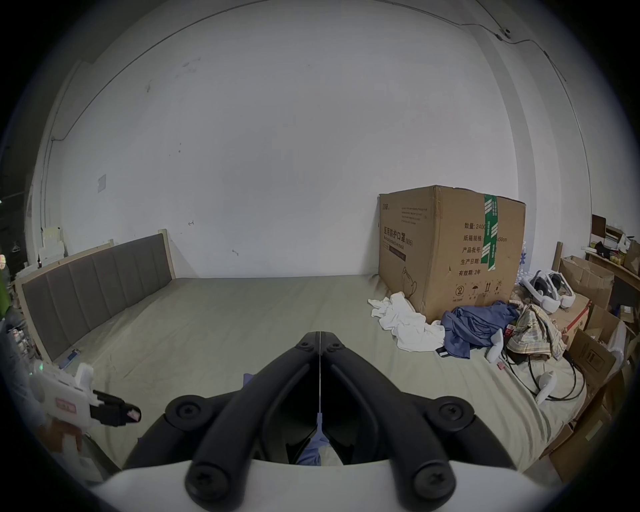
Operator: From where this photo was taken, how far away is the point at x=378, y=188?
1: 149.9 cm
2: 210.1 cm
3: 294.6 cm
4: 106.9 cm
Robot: 4
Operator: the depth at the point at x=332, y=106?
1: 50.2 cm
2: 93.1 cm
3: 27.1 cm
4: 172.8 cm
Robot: 2
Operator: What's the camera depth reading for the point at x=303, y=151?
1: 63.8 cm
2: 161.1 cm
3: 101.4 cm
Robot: 3
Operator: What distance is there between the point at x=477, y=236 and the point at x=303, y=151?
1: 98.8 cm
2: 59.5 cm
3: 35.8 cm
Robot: 1
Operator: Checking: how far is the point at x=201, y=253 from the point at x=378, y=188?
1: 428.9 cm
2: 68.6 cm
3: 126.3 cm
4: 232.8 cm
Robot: 3
